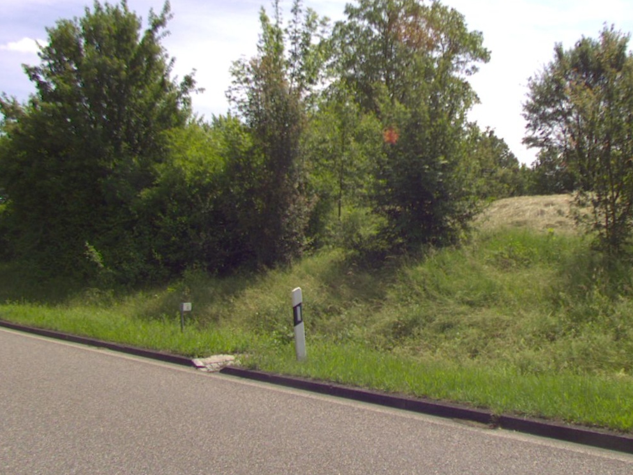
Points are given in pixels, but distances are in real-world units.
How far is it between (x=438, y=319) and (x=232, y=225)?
8620 millimetres

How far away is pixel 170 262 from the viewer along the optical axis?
1926 centimetres

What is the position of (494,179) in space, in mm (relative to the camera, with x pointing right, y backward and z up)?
(3923, -13800, 1254)

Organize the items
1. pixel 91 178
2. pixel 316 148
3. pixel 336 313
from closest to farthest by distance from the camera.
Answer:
pixel 336 313 < pixel 316 148 < pixel 91 178

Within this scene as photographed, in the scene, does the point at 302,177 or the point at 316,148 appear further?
the point at 316,148

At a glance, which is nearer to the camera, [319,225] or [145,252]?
[319,225]

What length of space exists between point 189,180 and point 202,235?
2106 millimetres

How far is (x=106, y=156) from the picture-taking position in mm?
20556

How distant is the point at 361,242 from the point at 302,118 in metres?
3.76

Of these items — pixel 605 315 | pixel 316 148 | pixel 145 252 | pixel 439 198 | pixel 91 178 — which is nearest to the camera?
pixel 605 315

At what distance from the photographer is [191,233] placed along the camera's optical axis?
1736cm

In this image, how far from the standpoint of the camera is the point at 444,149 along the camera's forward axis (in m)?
13.6

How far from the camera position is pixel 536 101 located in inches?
1384

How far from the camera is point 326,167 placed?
60.8 ft

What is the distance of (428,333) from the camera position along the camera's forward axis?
958 centimetres

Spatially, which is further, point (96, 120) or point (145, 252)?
point (96, 120)

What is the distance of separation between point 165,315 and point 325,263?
11.9 feet

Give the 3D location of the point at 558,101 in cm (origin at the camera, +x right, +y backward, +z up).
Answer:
(1328, -3426, 725)

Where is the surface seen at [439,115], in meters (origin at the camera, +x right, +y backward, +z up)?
(2.69, -13.68, 2.58)

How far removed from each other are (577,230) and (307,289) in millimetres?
5551

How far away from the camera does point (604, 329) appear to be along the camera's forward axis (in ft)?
26.2

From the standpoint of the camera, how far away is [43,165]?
874 inches

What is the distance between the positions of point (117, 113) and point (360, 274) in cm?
1304
